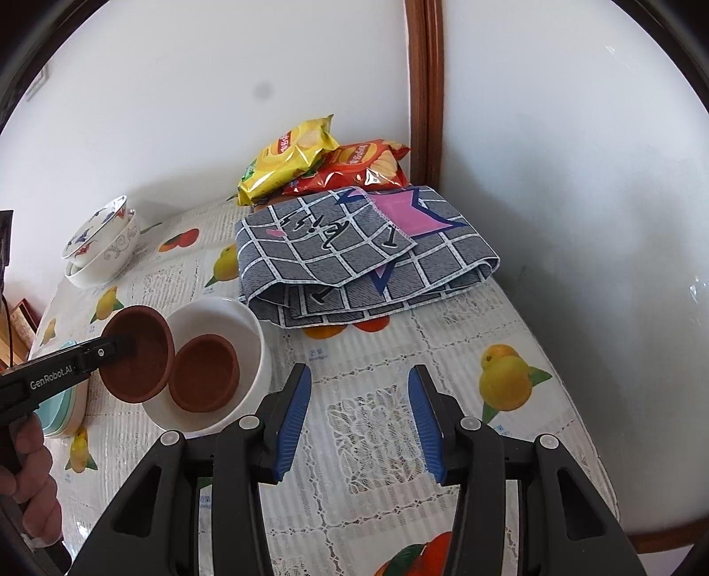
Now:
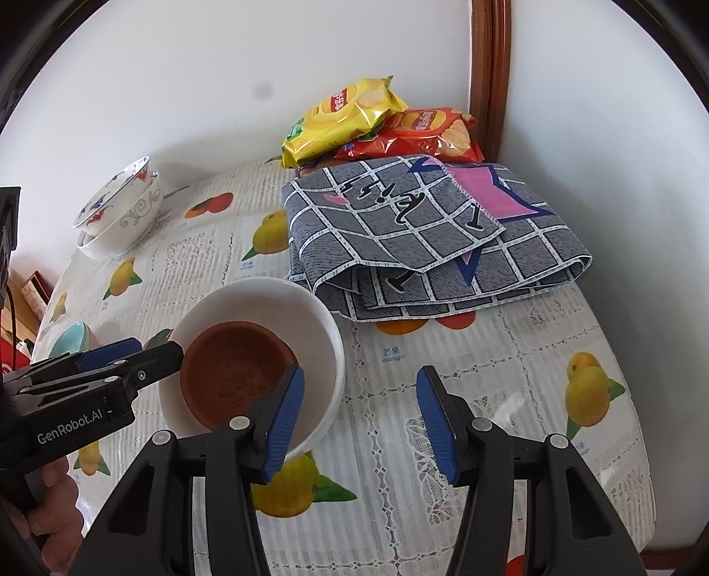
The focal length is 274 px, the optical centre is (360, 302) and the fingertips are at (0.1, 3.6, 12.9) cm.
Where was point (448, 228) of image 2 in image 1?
[366, 249]
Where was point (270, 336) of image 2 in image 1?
[226, 344]
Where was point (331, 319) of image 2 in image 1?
[257, 324]
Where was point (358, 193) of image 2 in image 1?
[294, 226]
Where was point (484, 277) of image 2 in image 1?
[394, 286]
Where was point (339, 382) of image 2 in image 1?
[260, 375]
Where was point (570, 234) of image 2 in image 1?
[479, 240]
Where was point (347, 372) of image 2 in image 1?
[278, 369]
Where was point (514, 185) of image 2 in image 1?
[433, 204]
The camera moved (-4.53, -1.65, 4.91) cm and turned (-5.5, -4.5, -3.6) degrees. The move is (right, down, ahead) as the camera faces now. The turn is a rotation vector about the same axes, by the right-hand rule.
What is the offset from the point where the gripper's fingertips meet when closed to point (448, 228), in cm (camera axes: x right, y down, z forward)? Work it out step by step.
In image 1: (366, 249)
Lens distortion: too large to triangulate
Depth ≈ 22.6 cm
Right of the camera ≈ 7.8 cm
Down from the camera ≈ -6.5 cm
From the fingertips = (right, down, depth) - fingertips = (7.8, -6.5, 22.6) - (0.1, 3.6, 12.9) = (7.7, -10.1, 9.7) cm
Between the fingers? no
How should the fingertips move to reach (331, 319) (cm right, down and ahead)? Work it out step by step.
In image 1: (257, 324)
Lens distortion: too large to triangulate
Depth ≈ 14.9 cm
Right of the camera = (x - centre x) × depth / focal length = (331 - 360) × 14.9 / 274 = -1.6 cm
Down from the camera = (y - centre y) × depth / focal length = (319 - 302) × 14.9 / 274 = 0.9 cm
From the fingertips = (right, down, depth) - fingertips = (-1.6, 0.9, 14.9) - (0.1, 3.6, 12.9) = (-1.7, -2.7, 2.0) cm
Between the fingers? no
